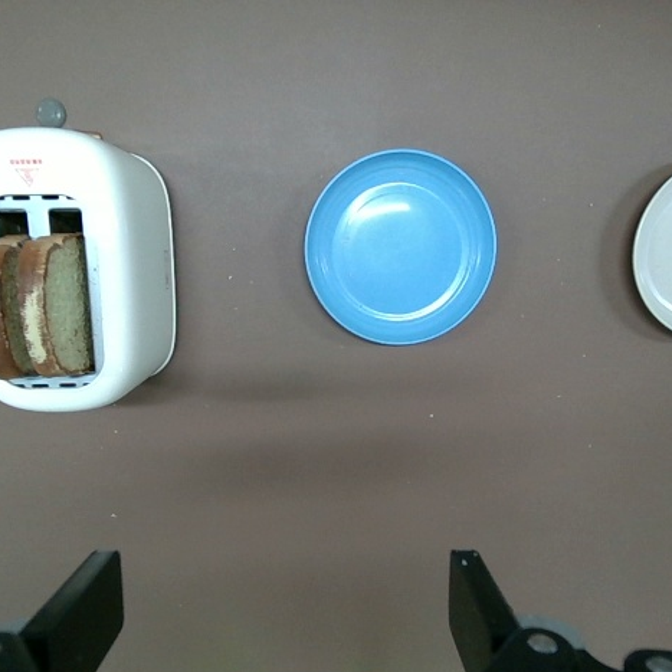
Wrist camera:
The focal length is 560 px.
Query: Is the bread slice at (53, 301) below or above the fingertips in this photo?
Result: In the photo, the bread slice at (53, 301) is above the fingertips.
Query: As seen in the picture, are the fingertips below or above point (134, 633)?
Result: The fingertips appear above point (134, 633) in the picture.
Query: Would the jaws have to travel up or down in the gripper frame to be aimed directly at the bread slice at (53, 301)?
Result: Move the gripper up.
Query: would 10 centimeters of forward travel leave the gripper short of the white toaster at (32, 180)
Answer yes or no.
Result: yes
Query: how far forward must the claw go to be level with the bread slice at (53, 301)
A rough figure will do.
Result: Around 24 centimeters to go.
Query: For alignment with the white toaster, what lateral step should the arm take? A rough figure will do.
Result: Probably 21 centimeters to the left.
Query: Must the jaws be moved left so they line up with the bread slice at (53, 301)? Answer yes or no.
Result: yes
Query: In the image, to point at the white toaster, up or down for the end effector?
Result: Shift up.
